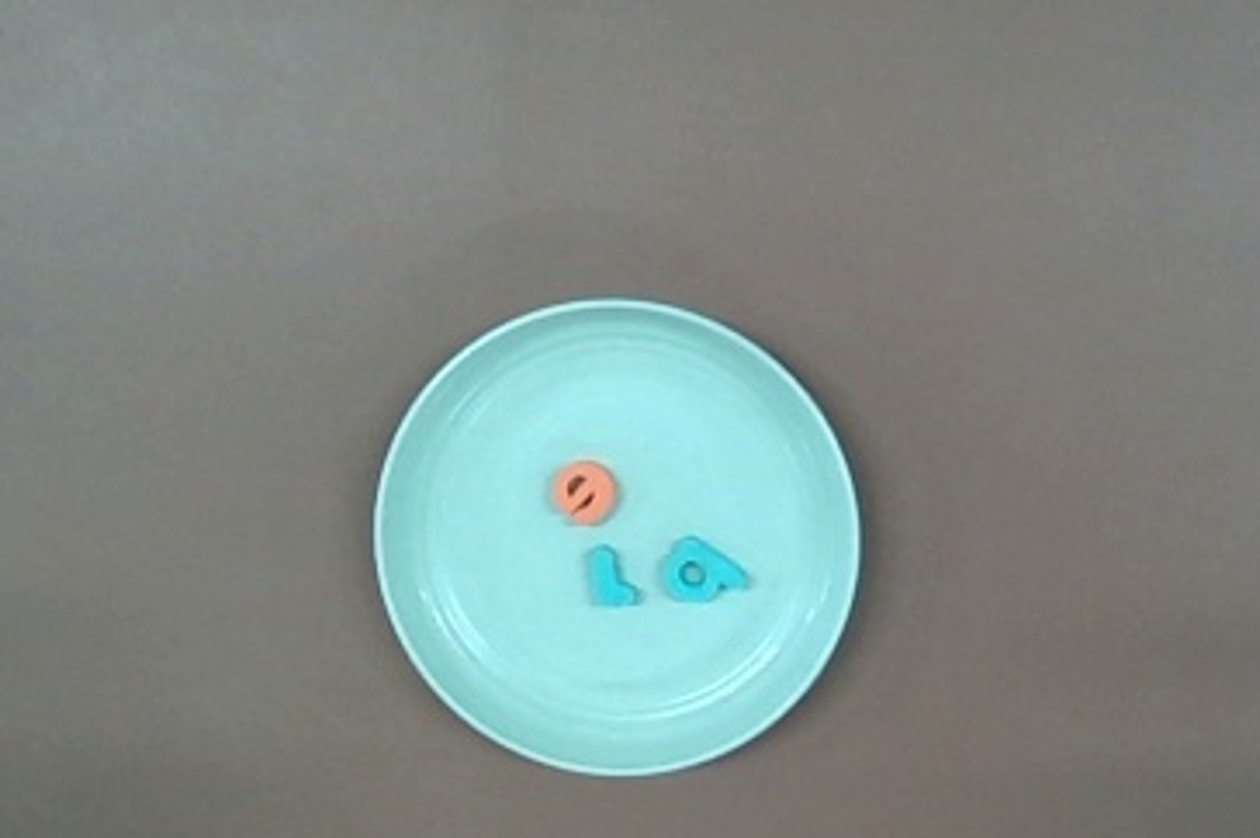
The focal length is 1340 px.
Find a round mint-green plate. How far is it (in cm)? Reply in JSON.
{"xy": [721, 448], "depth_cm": 55.5}
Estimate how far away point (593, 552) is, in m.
0.56
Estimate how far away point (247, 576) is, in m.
0.58
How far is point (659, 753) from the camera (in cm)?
56.8
